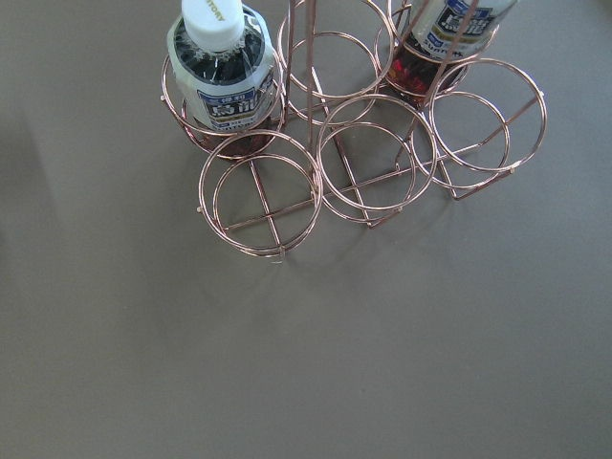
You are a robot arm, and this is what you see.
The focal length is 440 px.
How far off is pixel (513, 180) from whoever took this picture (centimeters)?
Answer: ~43.9 centimeters
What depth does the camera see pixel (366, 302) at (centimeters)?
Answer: ~41.8 centimeters
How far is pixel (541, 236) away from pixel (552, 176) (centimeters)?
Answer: ~6.2 centimeters
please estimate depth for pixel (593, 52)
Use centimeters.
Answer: ~46.0 centimeters
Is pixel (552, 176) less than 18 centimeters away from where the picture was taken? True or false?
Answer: false
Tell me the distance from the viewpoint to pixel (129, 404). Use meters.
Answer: ~0.400 meters
